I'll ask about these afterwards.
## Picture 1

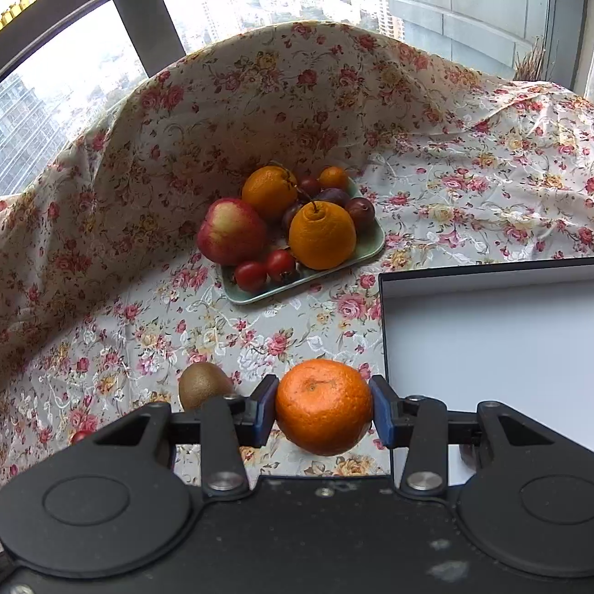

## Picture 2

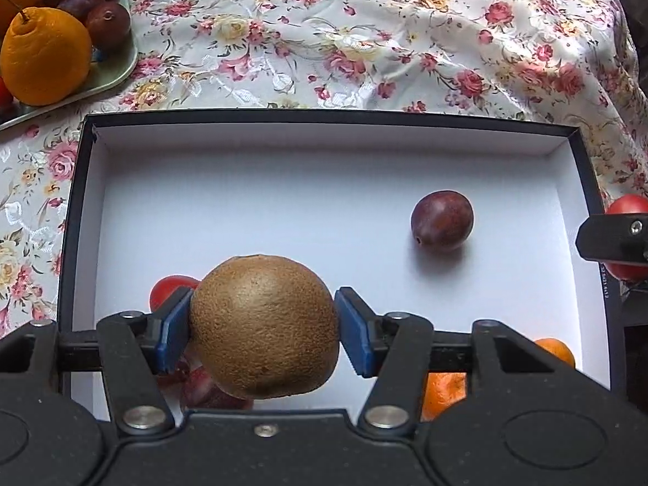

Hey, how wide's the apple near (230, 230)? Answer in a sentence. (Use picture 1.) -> In reality, the apple near (230, 230) is 7.1 centimeters wide.
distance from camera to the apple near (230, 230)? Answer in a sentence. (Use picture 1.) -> From where the picture was taken, the apple near (230, 230) is about 32.7 centimeters away.
